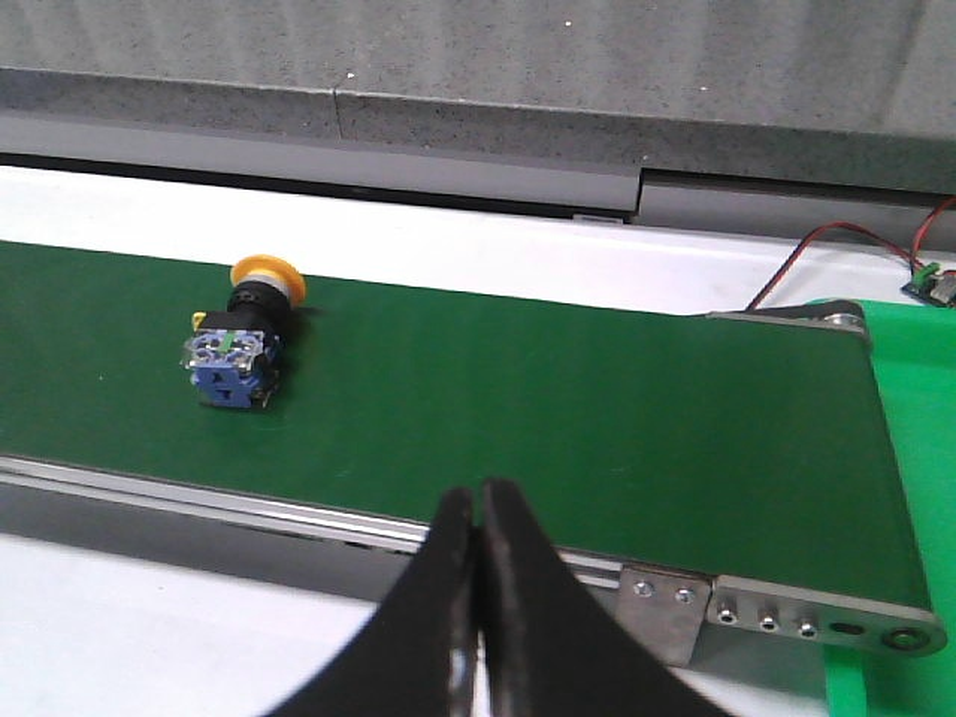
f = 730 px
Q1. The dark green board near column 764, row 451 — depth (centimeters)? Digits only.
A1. 32.0

